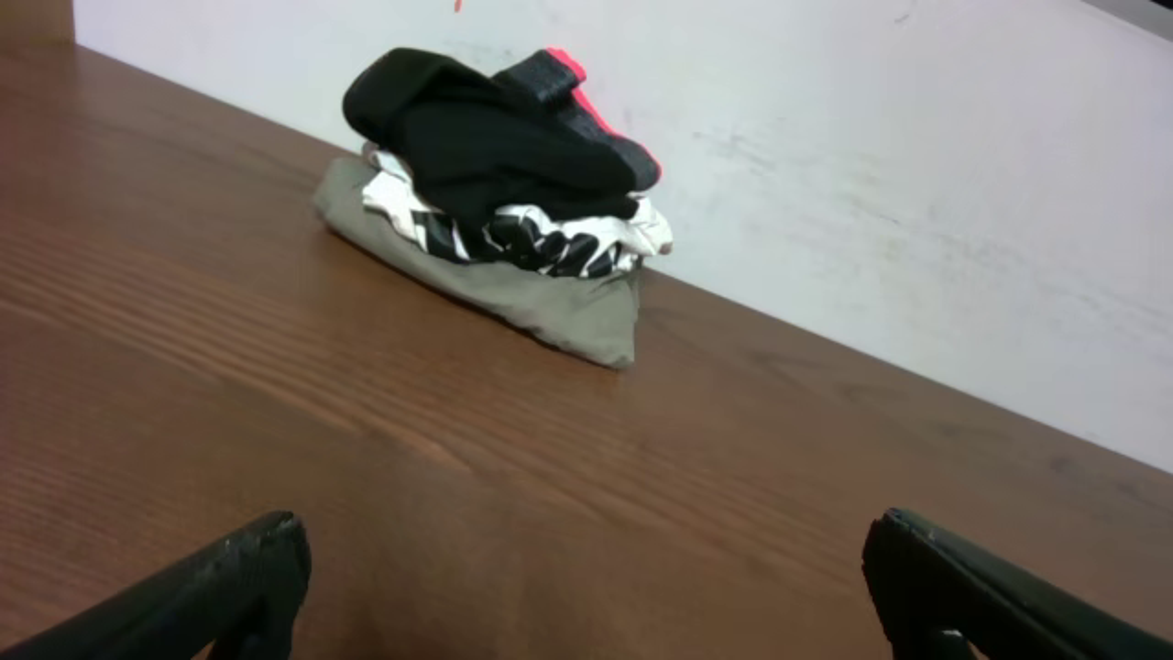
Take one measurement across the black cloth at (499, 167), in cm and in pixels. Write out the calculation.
Real span ≈ 19.2 cm
Edge pixels: (359, 76), (576, 217)
Apparent span = sqrt((576 - 359)^2 + (217 - 76)^2) = 259 px
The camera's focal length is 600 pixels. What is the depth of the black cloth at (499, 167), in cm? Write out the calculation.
Distance = focal length * real span / apparent span = 600 * 19.2 / 259 = 44.5 cm
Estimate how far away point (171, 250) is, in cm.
37.8
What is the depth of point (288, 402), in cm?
31.2
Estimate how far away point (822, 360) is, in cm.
59.4
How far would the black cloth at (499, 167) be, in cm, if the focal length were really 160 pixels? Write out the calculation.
Distance = focal length * real span / apparent span = 160 * 19.2 / 259 = 11.9 cm
